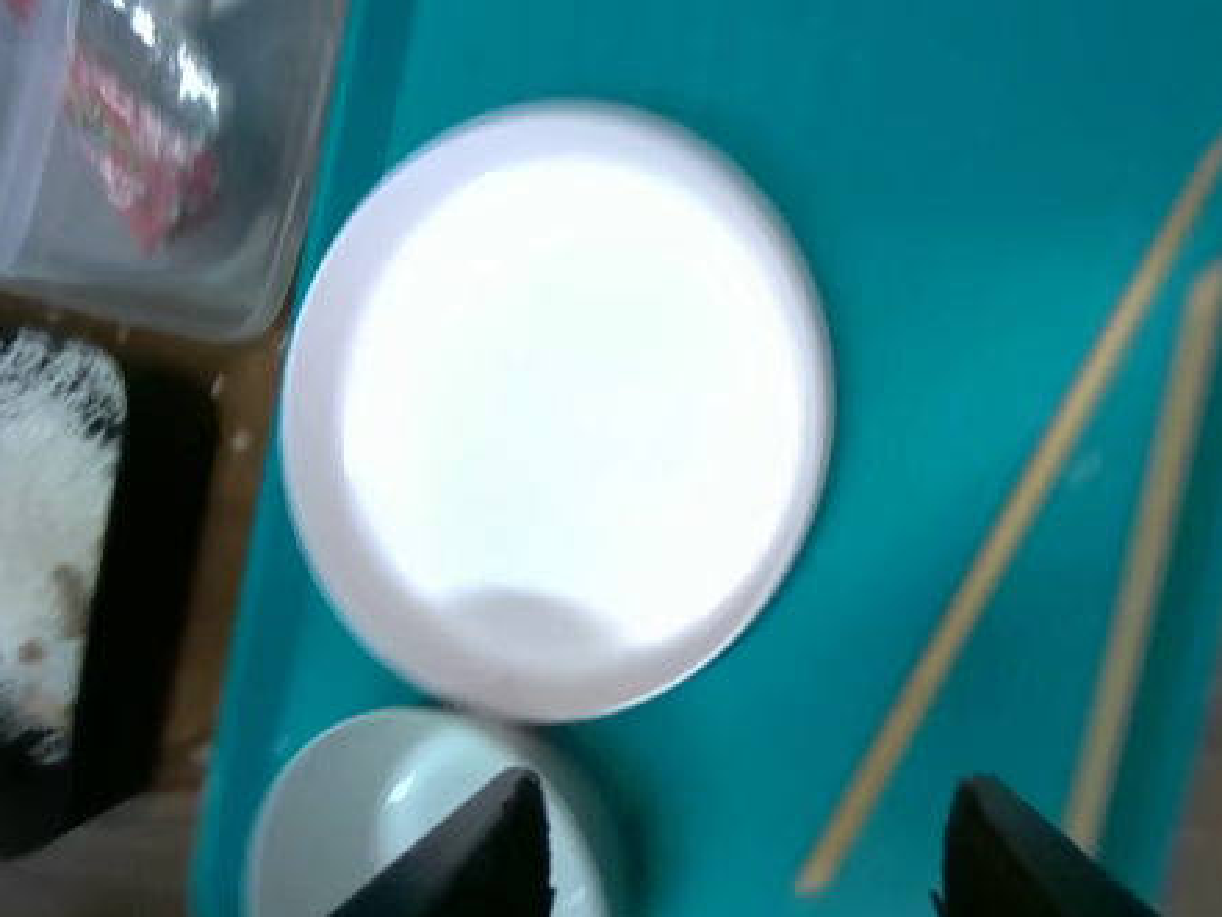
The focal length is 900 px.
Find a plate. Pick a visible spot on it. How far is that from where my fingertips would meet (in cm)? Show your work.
Where the fingertips would meet: pixel (741, 819), depth: about 9.5 cm
Plate: pixel (558, 383), depth: about 27.5 cm
Ahead = object depth - fingertip depth = 27.5 - 9.5 = 18.0 cm
Right of the fingertips: about -5.6 cm
Down from the fingertips: about -6.7 cm
Total distance = sqrt(ahead^2 + right^2 + down^2) = sqrt(18.0^2 + (-5.6)^2 + (-6.7)^2) = 20.0 cm
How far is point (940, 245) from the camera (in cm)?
25.7
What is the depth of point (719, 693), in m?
0.277
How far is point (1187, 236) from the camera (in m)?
0.237
